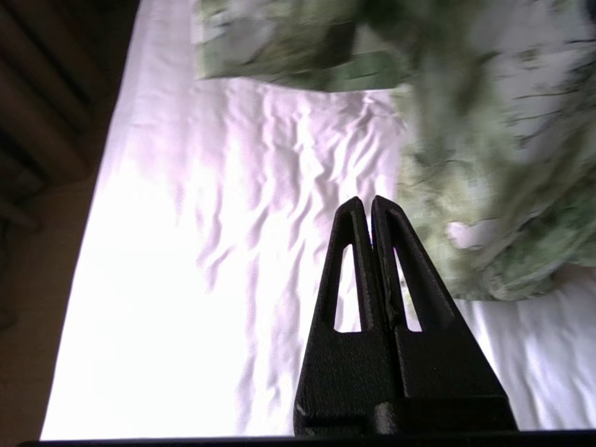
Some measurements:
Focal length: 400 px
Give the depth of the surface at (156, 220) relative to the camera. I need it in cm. It's roughly 67 cm from the lens.
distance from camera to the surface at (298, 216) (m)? It's 0.65 m away.
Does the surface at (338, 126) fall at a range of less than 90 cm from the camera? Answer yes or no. yes
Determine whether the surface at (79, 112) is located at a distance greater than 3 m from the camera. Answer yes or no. no
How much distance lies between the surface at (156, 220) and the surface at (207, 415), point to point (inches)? Estimated: 12 in.
